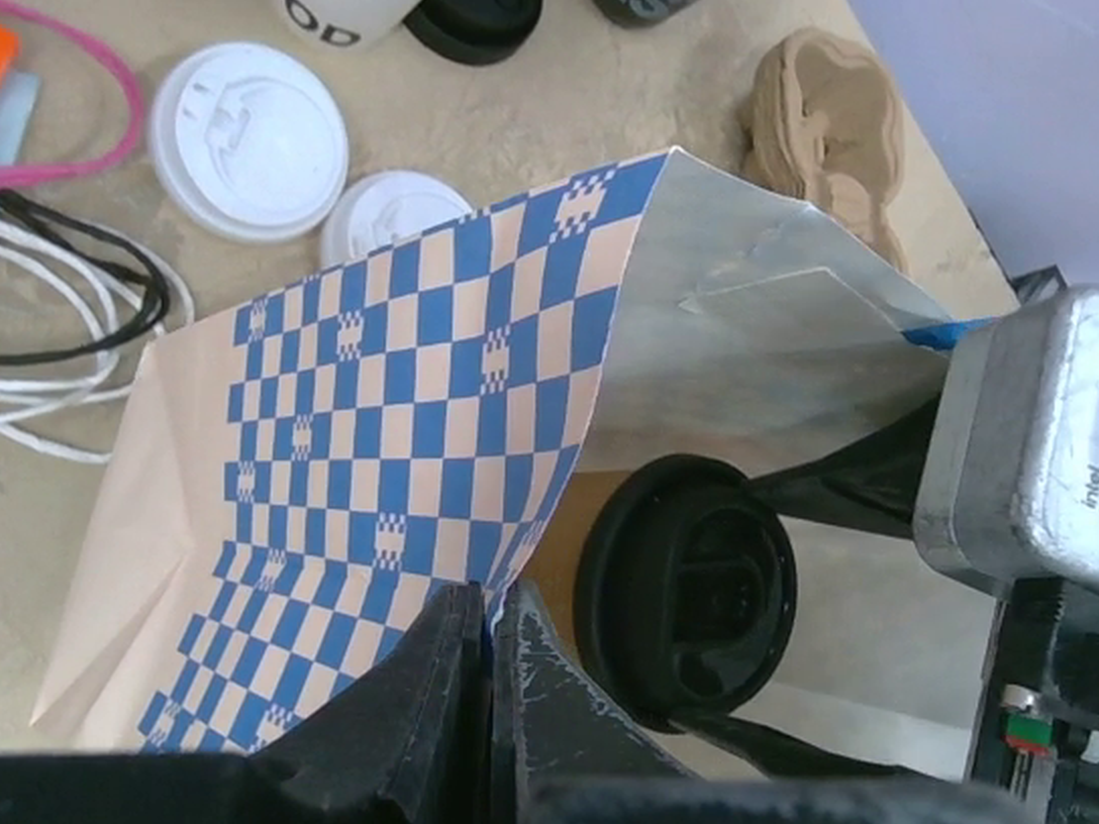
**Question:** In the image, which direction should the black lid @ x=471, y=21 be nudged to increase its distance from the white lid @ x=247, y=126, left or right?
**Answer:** right

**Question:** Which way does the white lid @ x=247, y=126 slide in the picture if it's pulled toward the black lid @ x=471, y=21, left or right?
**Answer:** right

